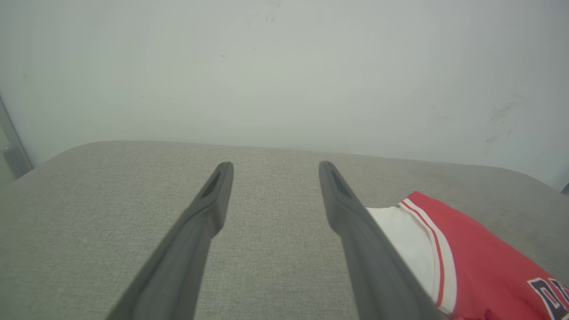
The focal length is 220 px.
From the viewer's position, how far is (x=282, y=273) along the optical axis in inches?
8.59

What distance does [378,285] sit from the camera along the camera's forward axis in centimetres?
5.5

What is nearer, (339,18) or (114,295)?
(114,295)

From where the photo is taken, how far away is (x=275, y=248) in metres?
0.242

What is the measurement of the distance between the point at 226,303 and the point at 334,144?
0.535m

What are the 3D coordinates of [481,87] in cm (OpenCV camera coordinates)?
(57.1, -18.9, 59.7)

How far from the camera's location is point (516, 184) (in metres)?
0.455

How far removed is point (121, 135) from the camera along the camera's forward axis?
0.608 meters

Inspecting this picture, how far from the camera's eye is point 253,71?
545 mm

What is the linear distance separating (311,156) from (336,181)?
366mm

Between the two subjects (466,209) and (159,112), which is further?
(159,112)

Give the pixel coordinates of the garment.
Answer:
[466, 262]

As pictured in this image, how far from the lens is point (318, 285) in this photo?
0.213 meters

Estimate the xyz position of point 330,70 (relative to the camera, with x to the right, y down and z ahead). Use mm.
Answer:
(123, -213, 554)

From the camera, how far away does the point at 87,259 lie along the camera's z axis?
0.209m

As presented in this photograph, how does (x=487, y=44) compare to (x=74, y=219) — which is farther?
(x=487, y=44)

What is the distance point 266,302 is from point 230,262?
53 mm

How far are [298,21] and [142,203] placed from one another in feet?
1.581
